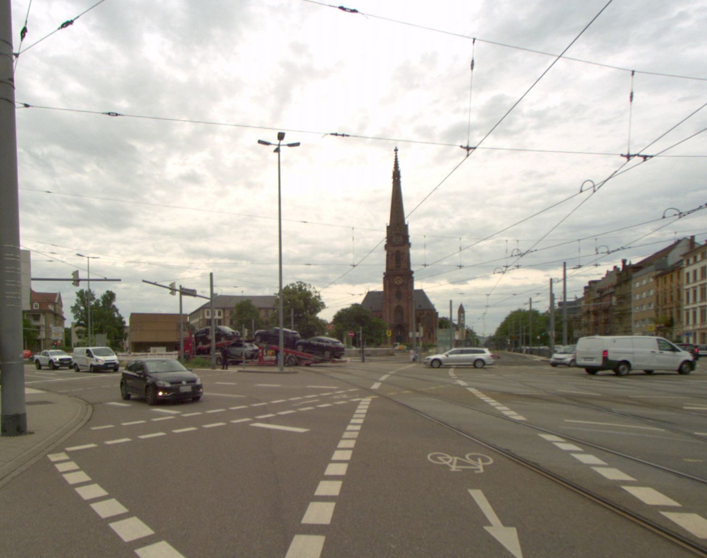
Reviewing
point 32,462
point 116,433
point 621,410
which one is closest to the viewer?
point 32,462

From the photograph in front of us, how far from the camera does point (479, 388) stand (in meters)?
15.8

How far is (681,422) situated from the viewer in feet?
30.7

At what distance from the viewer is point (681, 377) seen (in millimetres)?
21335

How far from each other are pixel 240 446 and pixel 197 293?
80.9 ft

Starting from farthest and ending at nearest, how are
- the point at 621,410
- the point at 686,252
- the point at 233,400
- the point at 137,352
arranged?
the point at 686,252 → the point at 137,352 → the point at 233,400 → the point at 621,410

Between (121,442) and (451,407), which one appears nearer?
(121,442)

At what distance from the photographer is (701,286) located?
77.3m

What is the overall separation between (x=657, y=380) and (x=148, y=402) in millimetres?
20642

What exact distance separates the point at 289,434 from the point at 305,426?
2.65 ft

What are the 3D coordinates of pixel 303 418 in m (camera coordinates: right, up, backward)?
(-1.24, -3.31, -9.54)

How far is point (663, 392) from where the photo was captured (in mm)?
14910

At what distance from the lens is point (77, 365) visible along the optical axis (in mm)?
29367

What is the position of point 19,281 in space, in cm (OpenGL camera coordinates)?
(-682, 3, -768)

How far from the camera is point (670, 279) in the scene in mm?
89635

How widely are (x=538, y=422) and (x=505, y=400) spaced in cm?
387

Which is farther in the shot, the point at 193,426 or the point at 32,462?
the point at 193,426

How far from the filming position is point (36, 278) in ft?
27.4

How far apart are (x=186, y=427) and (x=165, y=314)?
6342cm

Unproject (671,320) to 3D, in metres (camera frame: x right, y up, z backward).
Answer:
(56.55, -8.63, -86.82)

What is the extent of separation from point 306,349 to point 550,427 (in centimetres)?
2766

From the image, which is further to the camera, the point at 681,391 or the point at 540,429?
the point at 681,391

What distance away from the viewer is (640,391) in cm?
1513
